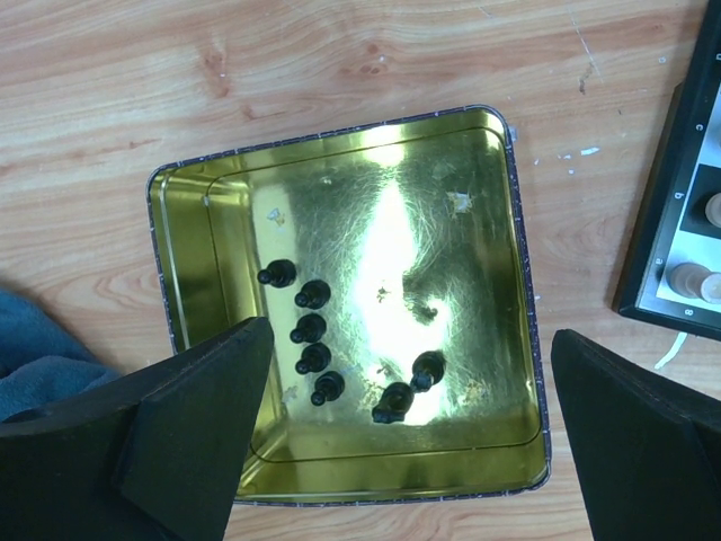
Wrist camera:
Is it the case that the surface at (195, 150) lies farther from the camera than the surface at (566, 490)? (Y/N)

Y

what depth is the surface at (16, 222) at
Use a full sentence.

From the viewpoint of this photo, the surface at (16, 222) is 0.329 m away.

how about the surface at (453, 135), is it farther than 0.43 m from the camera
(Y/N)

N

